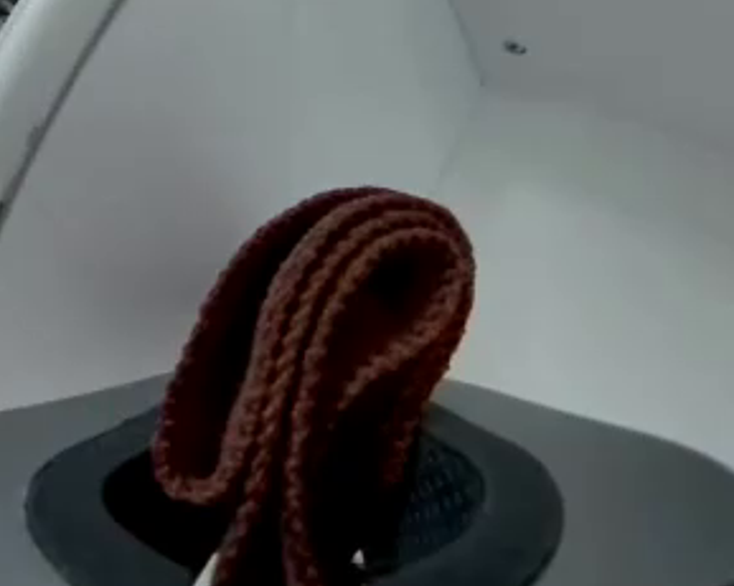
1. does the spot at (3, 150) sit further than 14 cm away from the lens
No
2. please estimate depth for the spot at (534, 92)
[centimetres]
~24.8 cm
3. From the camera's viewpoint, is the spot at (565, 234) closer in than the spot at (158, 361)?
No
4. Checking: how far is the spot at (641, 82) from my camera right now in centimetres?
~19.3 cm
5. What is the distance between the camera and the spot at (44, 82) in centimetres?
~6.5 cm
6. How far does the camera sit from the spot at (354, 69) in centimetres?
~15.0 cm
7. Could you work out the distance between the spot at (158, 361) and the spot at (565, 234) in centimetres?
~24.0 cm
